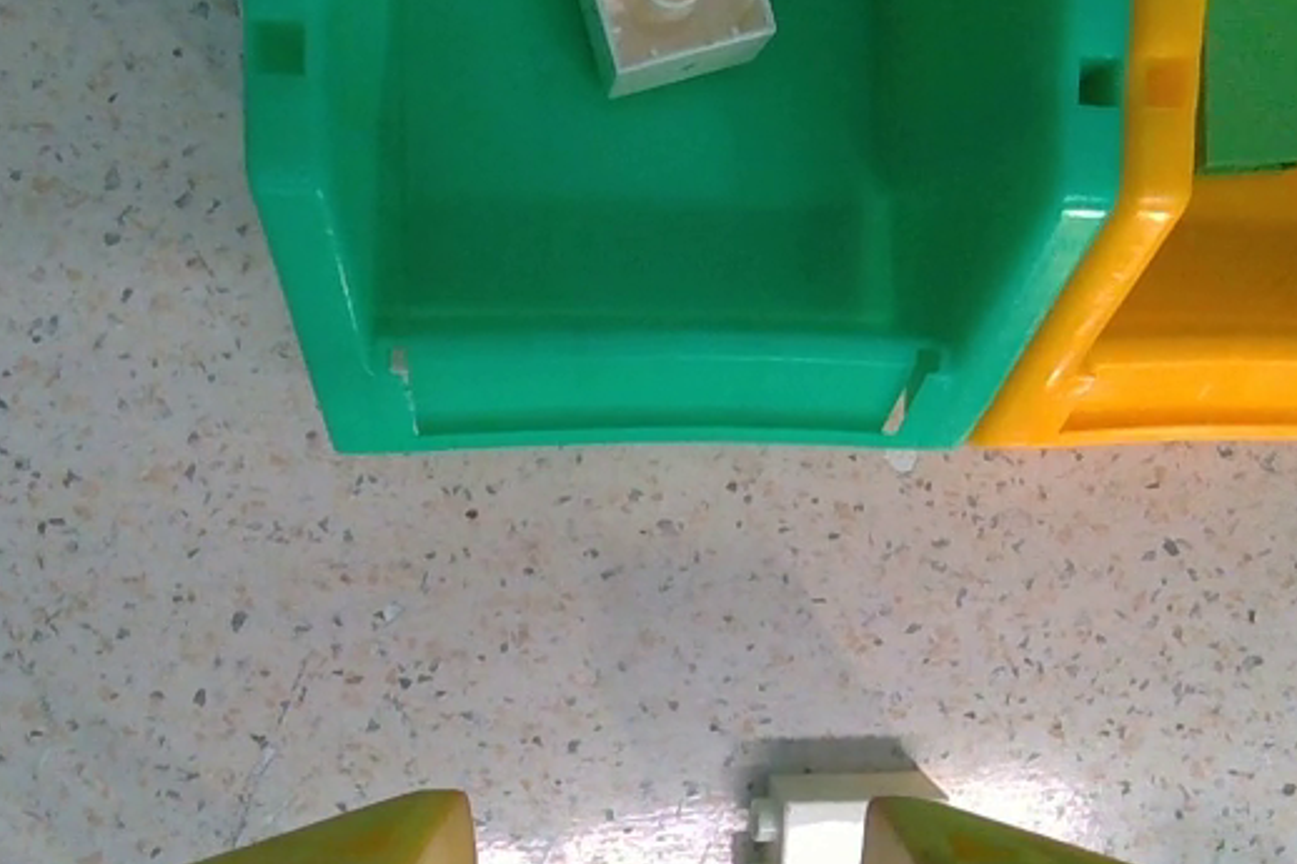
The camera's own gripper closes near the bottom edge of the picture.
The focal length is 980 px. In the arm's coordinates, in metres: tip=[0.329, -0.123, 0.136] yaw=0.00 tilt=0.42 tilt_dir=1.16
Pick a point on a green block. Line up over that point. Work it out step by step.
Green block: pixel (1268, 103)
Where the gripper would land: (572, 593)
Offset right in the image ≈ 0.145 m
Offset up in the image ≈ 0.105 m
Image right, in the arm's axes = (cos(yaw), sin(yaw)) = (cos(0.00), sin(0.00)) = (1.000, 0.000)
Image up, in the arm's axes = (-sin(yaw), cos(yaw)) = (0.000, 1.000)
Move = offset right · image right + offset up · image up = 0.145 · (1.000, 0.000) + 0.105 · (0.000, 1.000) = (0.145, 0.105) m
Goal = tip + move = (0.329, -0.123) + (0.145, 0.105) = (0.474, -0.018) m
Length of the move = √(0.145² + 0.105²) = 0.179 m
Lined up to begin with (within 0.02 m)? 0.179 ≥ 0.02, so no
